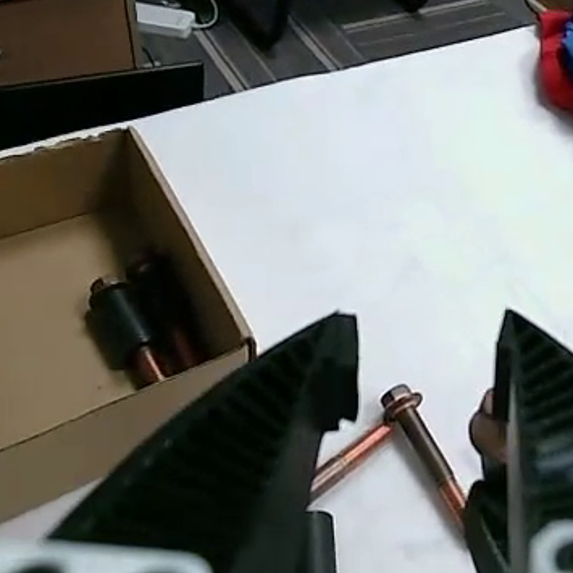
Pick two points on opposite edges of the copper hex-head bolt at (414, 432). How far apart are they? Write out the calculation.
True size: about 5.4 cm
Opposite edges: (395, 388), (450, 515)
Size in pixels = sqrt((450 - 395)^2 + (515 - 388)^2) = 138 px
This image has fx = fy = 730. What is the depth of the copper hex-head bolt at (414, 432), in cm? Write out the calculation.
Distance from the camera = focal length * true size / size in pixels = 730 * 5.4 / 138 = 28.6 cm
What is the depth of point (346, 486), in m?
0.29
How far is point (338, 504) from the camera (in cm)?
28.9
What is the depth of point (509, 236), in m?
0.40
